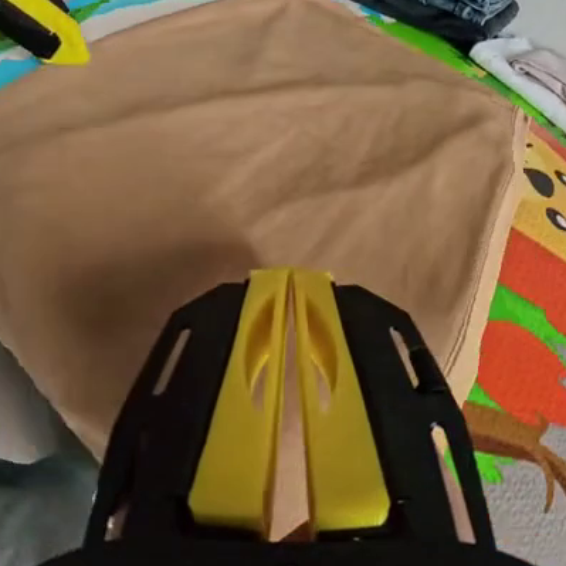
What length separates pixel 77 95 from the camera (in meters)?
0.350

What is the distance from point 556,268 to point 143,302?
425 millimetres

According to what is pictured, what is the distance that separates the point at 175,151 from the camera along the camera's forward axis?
1.094ft

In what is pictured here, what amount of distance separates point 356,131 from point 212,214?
0.196 m

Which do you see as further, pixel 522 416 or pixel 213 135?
pixel 213 135

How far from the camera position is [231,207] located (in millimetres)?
317

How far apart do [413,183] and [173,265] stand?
0.798ft

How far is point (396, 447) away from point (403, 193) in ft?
1.083

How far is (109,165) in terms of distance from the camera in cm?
31.2

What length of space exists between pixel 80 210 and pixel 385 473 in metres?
0.298

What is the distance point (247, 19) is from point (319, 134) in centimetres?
29.4

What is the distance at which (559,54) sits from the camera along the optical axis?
0.872 m

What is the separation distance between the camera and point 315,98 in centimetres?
41.3

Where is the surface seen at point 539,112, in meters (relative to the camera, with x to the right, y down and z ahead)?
(0.521, -0.345, 0.664)

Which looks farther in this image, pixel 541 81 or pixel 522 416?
pixel 541 81

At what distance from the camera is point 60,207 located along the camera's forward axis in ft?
0.931

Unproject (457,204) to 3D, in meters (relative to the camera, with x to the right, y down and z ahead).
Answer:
(0.174, -0.078, 0.369)

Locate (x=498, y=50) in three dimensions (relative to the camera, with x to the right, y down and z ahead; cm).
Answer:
(46.8, -50.5, 70.2)

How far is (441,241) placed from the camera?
341 millimetres

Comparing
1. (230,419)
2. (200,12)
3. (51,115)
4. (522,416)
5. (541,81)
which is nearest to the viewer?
(230,419)

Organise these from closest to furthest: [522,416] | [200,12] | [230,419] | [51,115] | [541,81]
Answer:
[230,419] < [522,416] < [51,115] < [200,12] < [541,81]

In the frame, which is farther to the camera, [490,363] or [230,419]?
[490,363]

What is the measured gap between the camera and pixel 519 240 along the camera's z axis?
396mm
